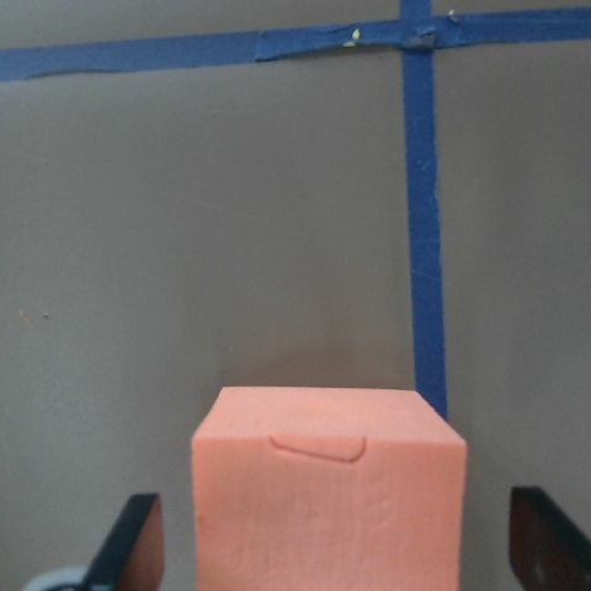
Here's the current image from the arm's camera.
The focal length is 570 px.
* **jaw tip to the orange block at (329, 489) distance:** 41 mm
